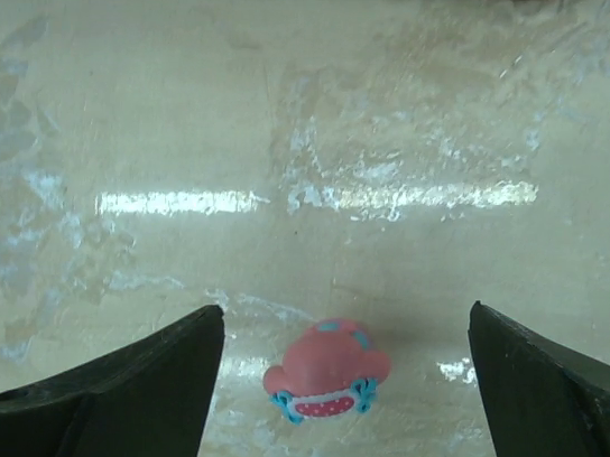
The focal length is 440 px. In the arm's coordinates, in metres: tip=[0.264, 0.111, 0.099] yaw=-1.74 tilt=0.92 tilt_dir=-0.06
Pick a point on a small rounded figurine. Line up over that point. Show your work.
Small rounded figurine: pixel (331, 372)
Going straight down, the gripper lands at: (369, 299)
Gap right in the image ≈ -0.011 m
Gap up in the image ≈ -0.027 m
Image right, in the arm's axes = (cos(yaw), sin(yaw)) = (cos(-1.74), sin(-1.74)) = (-0.168, -0.986)
Image up, in the arm's axes = (-sin(yaw), cos(yaw)) = (0.986, -0.168)
Move = gap right * image right + gap up * image up = -0.011 * (-0.168, -0.986) + (-0.027) * (0.986, -0.168) = (-0.025, 0.015) m
New position = tip + move = (0.264, 0.111) + (-0.025, 0.015) = (0.239, 0.126) m
Length of the move = sqrt((-0.025)^2 + 0.015^2) = 0.029 m
Lined up before moving (within 0.02 m)? 0.029 >= 0.02, so no
